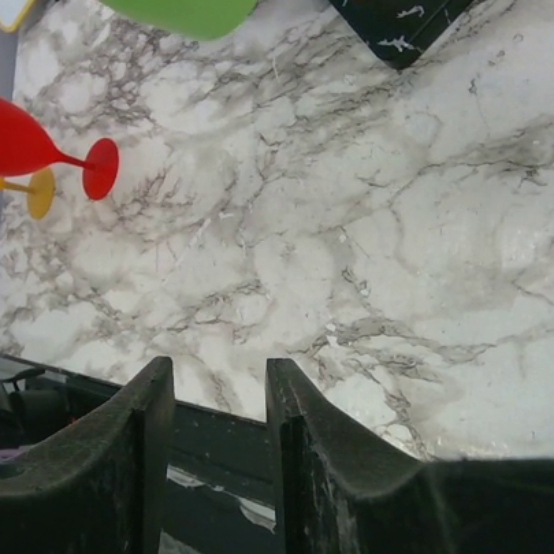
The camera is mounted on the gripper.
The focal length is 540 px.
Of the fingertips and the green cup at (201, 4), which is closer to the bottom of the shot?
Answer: the fingertips
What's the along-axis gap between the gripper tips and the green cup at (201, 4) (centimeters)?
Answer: about 19.7 cm
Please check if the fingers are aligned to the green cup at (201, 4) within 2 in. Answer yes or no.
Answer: yes
